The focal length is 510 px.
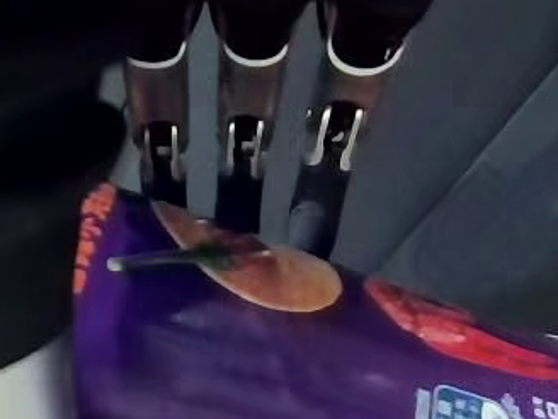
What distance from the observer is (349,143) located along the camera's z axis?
13.6cm

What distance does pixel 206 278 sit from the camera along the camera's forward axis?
0.315 ft

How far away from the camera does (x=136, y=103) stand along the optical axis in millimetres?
127

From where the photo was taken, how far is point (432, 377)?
0.104 meters

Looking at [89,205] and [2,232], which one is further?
[89,205]

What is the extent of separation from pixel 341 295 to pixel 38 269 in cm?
6.9

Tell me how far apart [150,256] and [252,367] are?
0.091 feet

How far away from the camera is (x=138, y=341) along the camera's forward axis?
8.5 cm

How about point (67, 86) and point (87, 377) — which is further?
point (87, 377)

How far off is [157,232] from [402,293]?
0.184ft

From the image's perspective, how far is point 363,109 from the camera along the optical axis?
0.128 metres

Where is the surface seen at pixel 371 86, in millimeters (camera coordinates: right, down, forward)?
(19, -26, 122)

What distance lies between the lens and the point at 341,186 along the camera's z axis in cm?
14.5

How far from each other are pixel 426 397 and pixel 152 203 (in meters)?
0.065

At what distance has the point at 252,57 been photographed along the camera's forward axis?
0.116 metres

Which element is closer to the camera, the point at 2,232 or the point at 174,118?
the point at 2,232

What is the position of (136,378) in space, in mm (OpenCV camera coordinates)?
(-24, 29, 83)

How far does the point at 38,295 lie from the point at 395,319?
7.7 cm

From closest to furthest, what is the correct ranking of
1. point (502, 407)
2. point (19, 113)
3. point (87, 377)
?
1. point (19, 113)
2. point (87, 377)
3. point (502, 407)

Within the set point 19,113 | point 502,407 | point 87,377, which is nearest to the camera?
point 19,113

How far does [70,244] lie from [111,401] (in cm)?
3.8

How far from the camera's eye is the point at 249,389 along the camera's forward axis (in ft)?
0.293

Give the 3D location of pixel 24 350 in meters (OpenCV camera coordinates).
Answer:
(-0.030, 0.017, 0.056)
